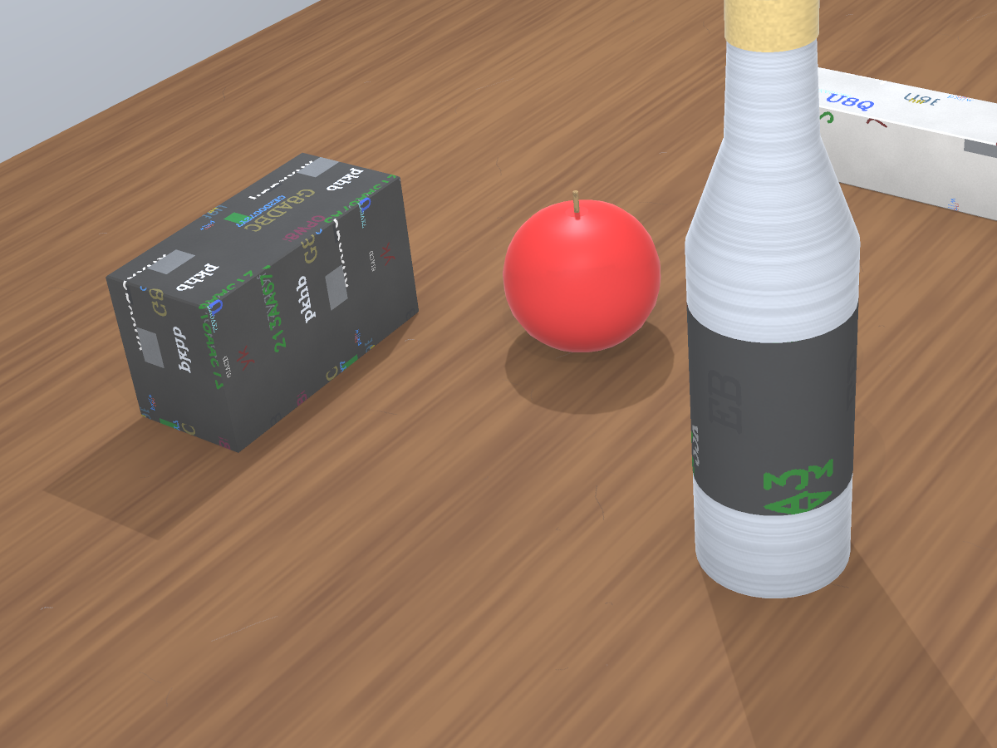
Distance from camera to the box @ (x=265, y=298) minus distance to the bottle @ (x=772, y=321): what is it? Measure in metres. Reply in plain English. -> The depth offset of the box @ (x=265, y=298) relative to the bottle @ (x=772, y=321) is 0.167m.
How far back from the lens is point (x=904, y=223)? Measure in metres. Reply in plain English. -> The estimated depth of point (x=904, y=223) from the camera is 0.849m.
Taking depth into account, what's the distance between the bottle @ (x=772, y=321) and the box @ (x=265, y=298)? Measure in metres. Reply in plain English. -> The actual distance between the bottle @ (x=772, y=321) and the box @ (x=265, y=298) is close to 0.256m.
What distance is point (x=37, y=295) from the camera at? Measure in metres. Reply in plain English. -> Along the camera's viewing axis, point (x=37, y=295) is 0.871m out.
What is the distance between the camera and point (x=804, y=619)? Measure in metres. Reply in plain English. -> Seen from the camera, point (x=804, y=619) lies at a depth of 0.612m.
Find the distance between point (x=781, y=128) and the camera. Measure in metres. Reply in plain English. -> Along the camera's viewing axis, point (x=781, y=128) is 0.531m out.
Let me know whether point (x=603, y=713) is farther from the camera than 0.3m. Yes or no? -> Yes
